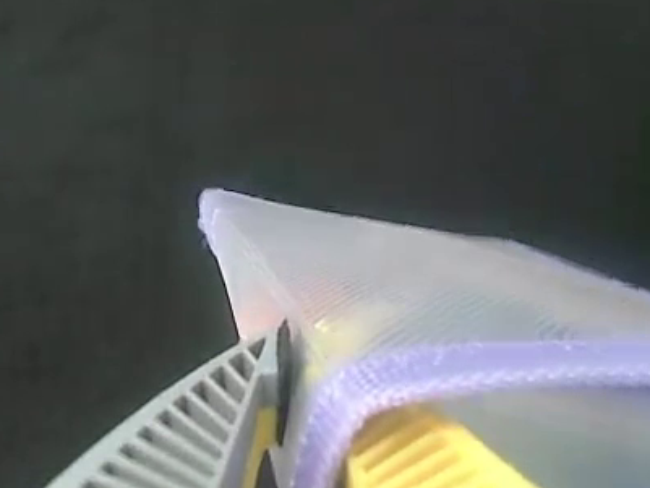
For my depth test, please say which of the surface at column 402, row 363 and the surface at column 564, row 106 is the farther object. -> the surface at column 564, row 106
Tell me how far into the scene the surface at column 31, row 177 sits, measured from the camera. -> 14.2 inches
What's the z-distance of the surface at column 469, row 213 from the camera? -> 13.5 inches
